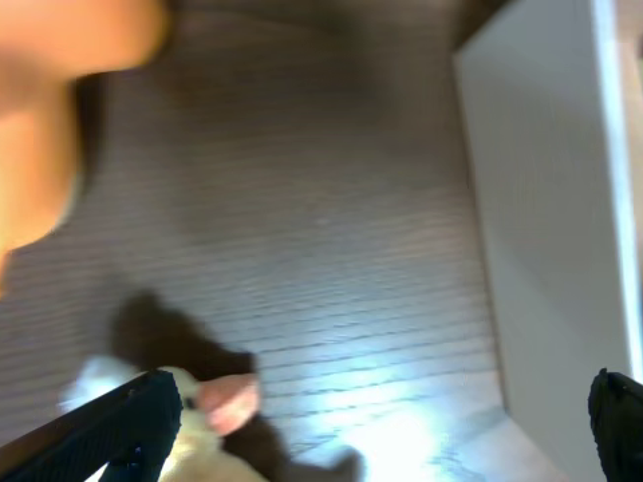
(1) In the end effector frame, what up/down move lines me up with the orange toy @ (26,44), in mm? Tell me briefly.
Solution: About 68 millimetres up.
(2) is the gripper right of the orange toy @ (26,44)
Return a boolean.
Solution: true
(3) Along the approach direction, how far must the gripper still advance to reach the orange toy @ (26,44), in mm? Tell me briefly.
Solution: 68 millimetres from the fingertips.
